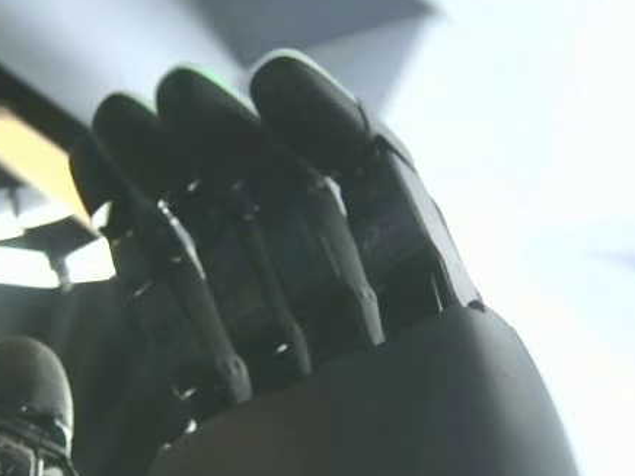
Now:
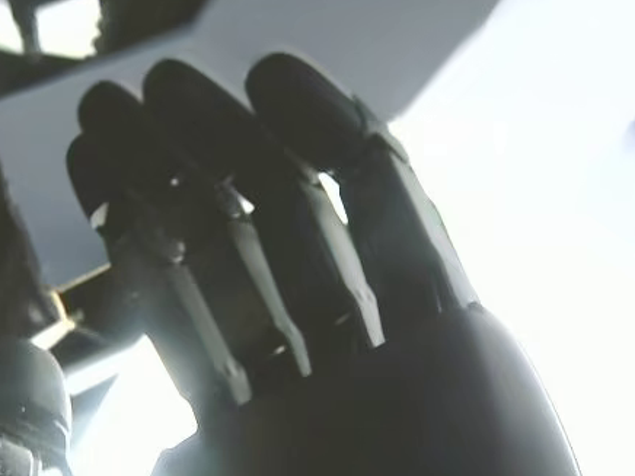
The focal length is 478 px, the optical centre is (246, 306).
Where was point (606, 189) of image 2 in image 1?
[520, 310]
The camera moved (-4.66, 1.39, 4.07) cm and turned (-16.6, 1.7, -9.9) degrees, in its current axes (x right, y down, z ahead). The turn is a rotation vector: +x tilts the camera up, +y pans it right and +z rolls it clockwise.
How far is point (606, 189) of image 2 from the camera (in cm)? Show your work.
Match in image 1: (520, 310)
Lens distortion: small
Without the rotation = (520, 310) rotated by (16.6, -1.7, 9.9) degrees = (515, 217)
Disparity in x = 515 - 606 = -91 px
Pixels from centre = 515 - 246 = 269 px
Depth = (focal length × move right - pixels from centre × move ahead) / disparity = (478 × (-4.66) - 269 × 4.07) / (-91) = (-2227.48 - 1094.83) / (-91) = -3322.31 / (-91) = 36.5 cm
